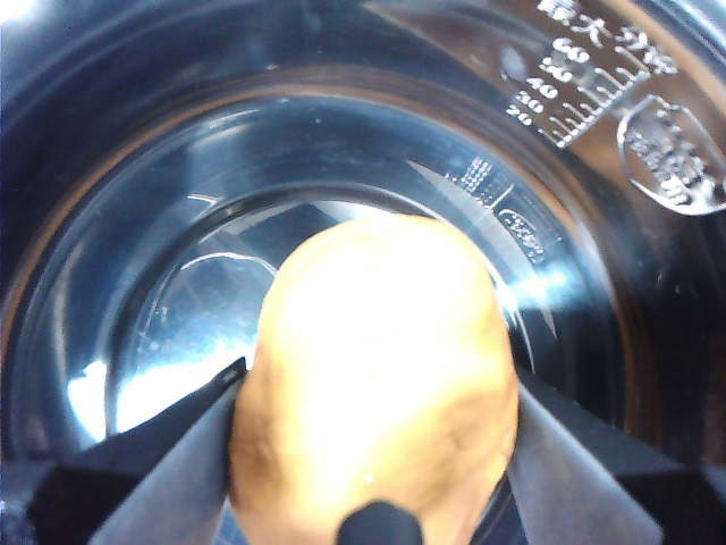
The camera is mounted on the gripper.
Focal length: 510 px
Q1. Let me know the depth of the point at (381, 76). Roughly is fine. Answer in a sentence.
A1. Judging by eye, the point at (381, 76) is 14 cm from the camera.

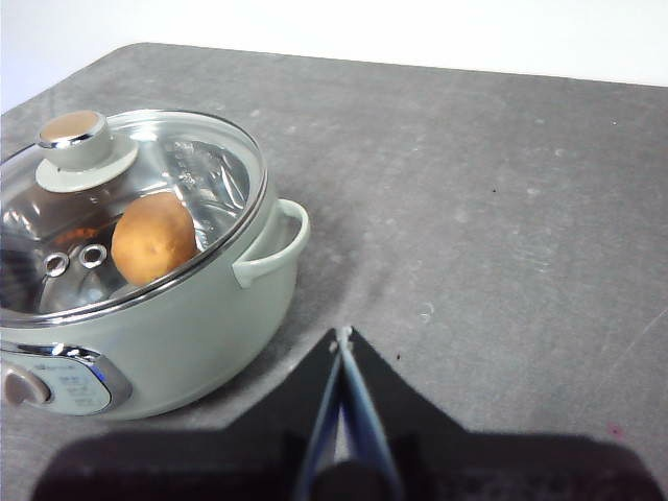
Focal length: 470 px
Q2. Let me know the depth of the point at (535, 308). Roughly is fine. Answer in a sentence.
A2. Judging by eye, the point at (535, 308) is 40 cm from the camera.

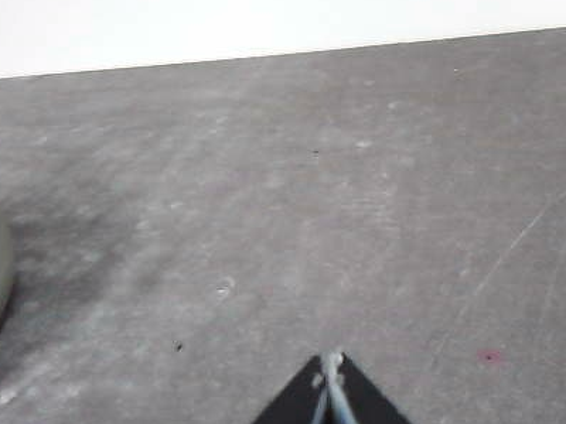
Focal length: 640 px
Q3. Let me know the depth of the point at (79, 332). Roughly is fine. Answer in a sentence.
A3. Judging by eye, the point at (79, 332) is 37 cm from the camera.

